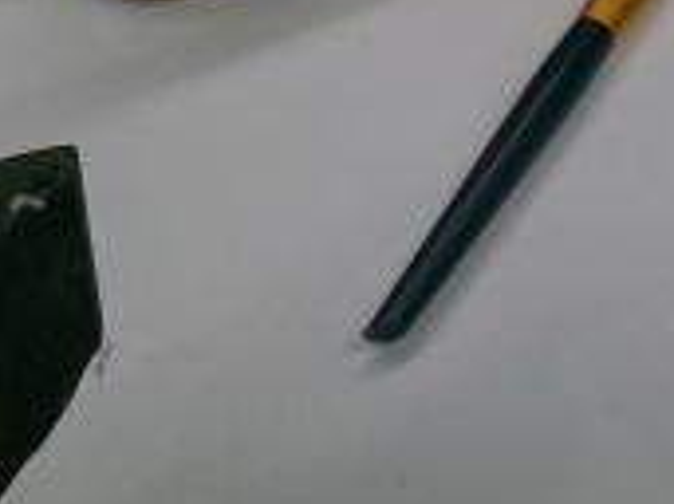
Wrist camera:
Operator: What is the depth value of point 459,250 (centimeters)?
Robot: 17.5
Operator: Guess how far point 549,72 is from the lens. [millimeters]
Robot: 200
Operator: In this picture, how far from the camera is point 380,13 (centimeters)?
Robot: 23.5
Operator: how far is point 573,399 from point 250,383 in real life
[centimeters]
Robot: 6.1
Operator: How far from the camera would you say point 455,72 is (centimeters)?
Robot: 21.7
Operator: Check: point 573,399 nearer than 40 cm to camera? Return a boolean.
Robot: true
